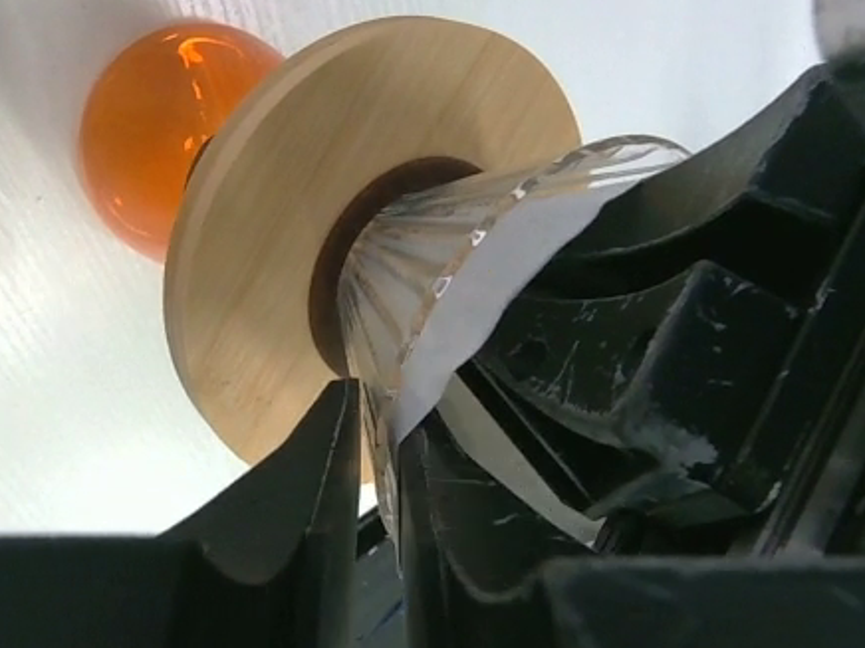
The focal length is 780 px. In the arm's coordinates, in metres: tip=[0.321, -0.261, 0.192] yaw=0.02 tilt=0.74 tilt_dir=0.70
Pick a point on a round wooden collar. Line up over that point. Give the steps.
Round wooden collar: pixel (393, 92)
Where the gripper would land: (289, 336)
Gap right in the picture: about 0.027 m
Gap up in the picture: about 0.051 m
Picture right, in the arm's axes = (cos(yaw), sin(yaw)) = (cos(0.02), sin(0.02)) = (1.000, 0.020)
Picture up, in the arm's axes = (-sin(yaw), cos(yaw)) = (-0.020, 1.000)
Move = gap right * picture right + gap up * picture up = 0.027 * (1.000, 0.020) + 0.051 * (-0.020, 1.000) = (0.026, 0.052) m
Target = tip + move = (0.321, -0.261) + (0.026, 0.052) = (0.347, -0.209) m
Length of the move = sqrt(0.026^2 + 0.052^2) = 0.058 m
Lined up before moving (within 0.02 m)? 0.058 >= 0.02, so no
